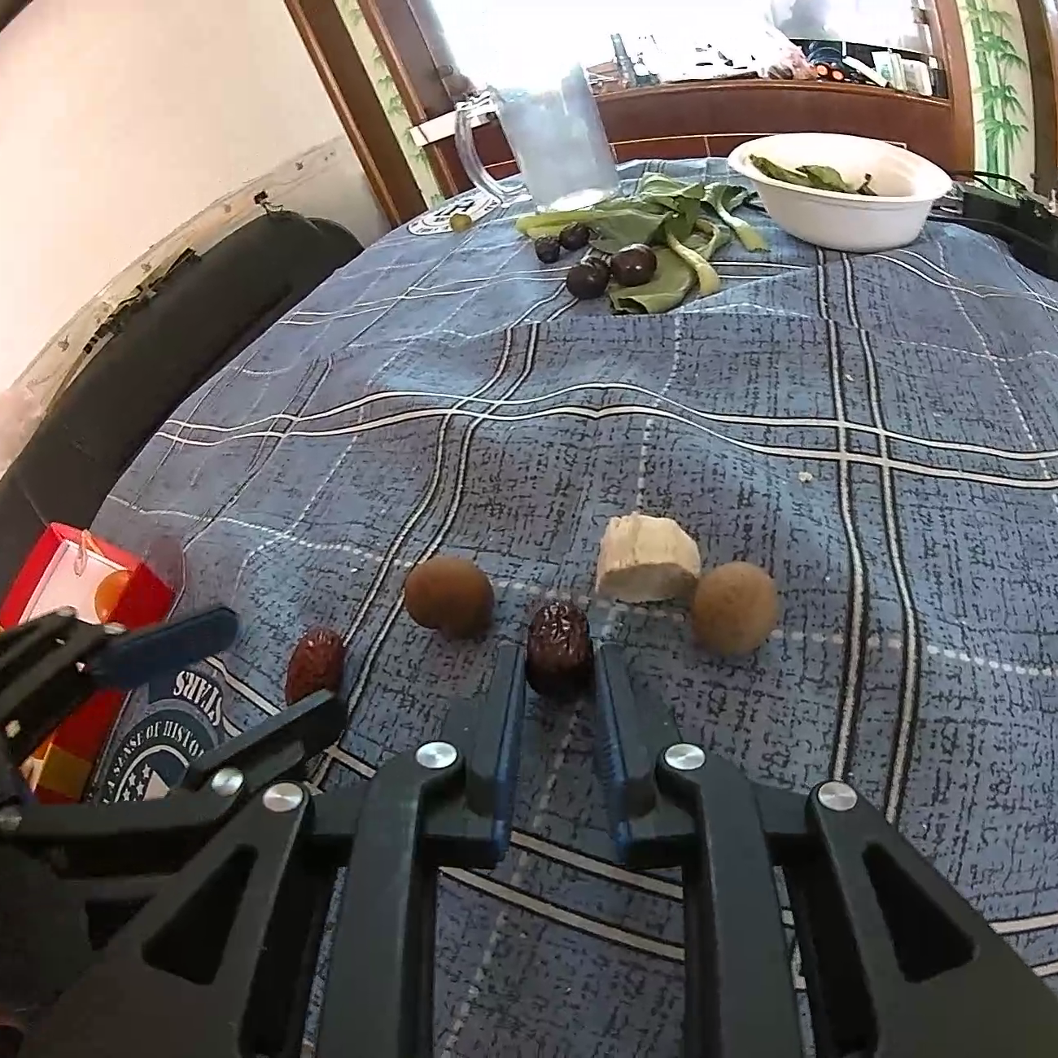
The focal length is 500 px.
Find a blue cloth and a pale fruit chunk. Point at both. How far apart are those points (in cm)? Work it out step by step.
Blue cloth: pixel (978, 523), depth ≈ 11.5 cm
Pale fruit chunk: pixel (649, 560), depth ≈ 11.9 cm
Offset across the image ≈ 11.0 cm
Depth offset = 11.9 − 11.5 = 0.4 cm
Straight-line distance = √(offset across the image² + depth offset²) = √(11.0² + 0.4²) = 11.0 cm
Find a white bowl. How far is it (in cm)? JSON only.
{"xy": [907, 181], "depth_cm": 20.4}
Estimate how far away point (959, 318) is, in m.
0.170
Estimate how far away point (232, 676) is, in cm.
15.7
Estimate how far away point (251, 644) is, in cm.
16.3
